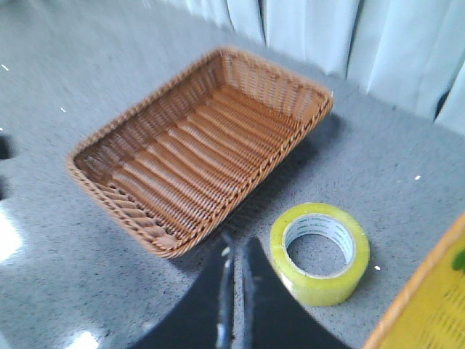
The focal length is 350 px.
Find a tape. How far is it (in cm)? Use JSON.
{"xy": [325, 219], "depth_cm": 43.6}
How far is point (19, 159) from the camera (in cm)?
60.5
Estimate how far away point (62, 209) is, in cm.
53.2
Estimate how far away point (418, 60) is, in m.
0.509
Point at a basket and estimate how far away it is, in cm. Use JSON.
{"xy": [176, 161], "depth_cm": 55.3}
